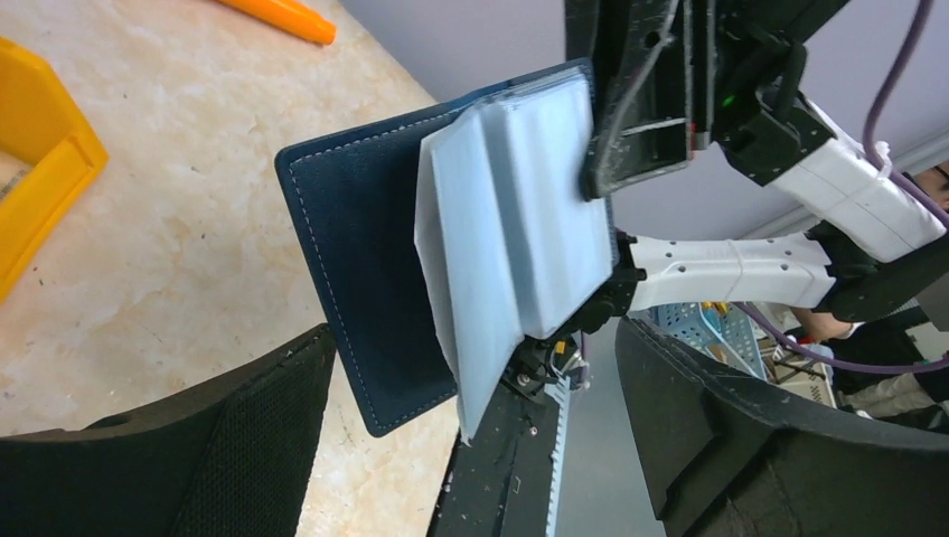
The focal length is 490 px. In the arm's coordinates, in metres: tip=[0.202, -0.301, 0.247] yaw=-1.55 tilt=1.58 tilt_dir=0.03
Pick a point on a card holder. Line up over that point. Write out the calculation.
Card holder: at (347, 172)
Where the gripper would land: (479, 332)
Error right in the image ≈ -0.057 m
Error up in the image ≈ 0.019 m
Image right, in the arm's axes = (cos(yaw), sin(yaw)) = (cos(-1.55), sin(-1.55)) = (0.021, -1.000)
Image up, in the arm's axes = (-sin(yaw), cos(yaw)) = (1.000, 0.021)
Move = error right * image right + error up * image up = -0.057 * (0.021, -1.000) + 0.019 * (1.000, 0.021) = (0.018, 0.057) m
New position = tip + move = (0.202, -0.301) + (0.018, 0.057) = (0.220, -0.244) m
Length of the move = sqrt(0.018^2 + 0.057^2) = 0.060 m
Lined up to begin with (within 0.02 m)? 0.060 >= 0.02, so no
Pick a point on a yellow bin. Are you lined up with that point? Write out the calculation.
Yellow bin: at (47, 137)
Where the gripper would land: (479, 332)
Error right in the image ≈ -0.169 m
Error up in the image ≈ 0.155 m
Image right, in the arm's axes = (cos(yaw), sin(yaw)) = (cos(-1.55), sin(-1.55)) = (0.021, -1.000)
Image up, in the arm's axes = (-sin(yaw), cos(yaw)) = (1.000, 0.021)
Move = error right * image right + error up * image up = -0.169 * (0.021, -1.000) + 0.155 * (1.000, 0.021) = (0.151, 0.172) m
New position = tip + move = (0.202, -0.301) + (0.151, 0.172) = (0.353, -0.129) m
Length of the move = sqrt(0.151^2 + 0.172^2) = 0.229 m
Lined up (within 0.02 m)? 0.229 >= 0.02, so no
